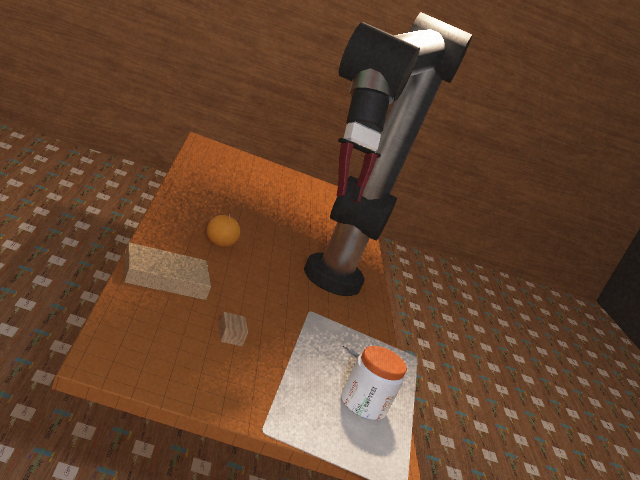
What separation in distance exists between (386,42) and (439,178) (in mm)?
2821

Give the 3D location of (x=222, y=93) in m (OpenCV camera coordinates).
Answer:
(-0.473, -0.711, 3.820)

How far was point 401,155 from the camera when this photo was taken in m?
1.698

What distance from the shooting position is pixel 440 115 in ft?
13.246

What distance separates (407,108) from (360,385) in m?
0.616

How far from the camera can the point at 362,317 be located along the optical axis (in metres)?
1.734

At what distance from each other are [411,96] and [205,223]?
571 mm

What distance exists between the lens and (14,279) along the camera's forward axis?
8.596ft

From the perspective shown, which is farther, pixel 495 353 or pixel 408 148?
pixel 495 353

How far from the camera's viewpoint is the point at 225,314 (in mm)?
1459

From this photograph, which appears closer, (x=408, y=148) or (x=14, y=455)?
(x=408, y=148)

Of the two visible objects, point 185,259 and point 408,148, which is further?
point 408,148

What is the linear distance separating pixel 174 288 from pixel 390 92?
551 mm

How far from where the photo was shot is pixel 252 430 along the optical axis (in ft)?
4.063

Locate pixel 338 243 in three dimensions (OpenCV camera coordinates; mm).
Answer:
(42, 8, 1773)

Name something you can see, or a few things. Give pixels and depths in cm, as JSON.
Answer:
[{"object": "block", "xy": [233, 329], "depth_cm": 142.4}]

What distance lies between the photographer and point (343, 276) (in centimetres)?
179.9

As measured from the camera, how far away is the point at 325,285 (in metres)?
1.775
